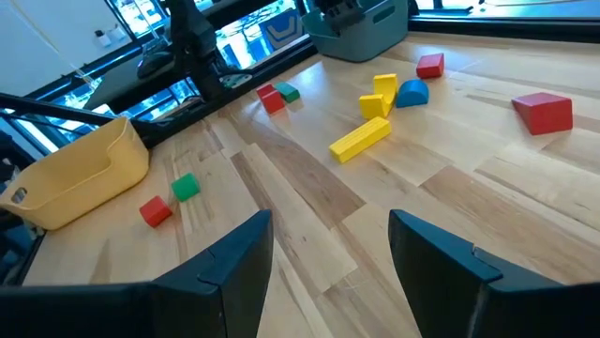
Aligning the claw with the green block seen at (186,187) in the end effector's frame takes 0.170 m to the left and 0.108 m down.
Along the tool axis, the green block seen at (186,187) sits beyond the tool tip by 0.275 m.
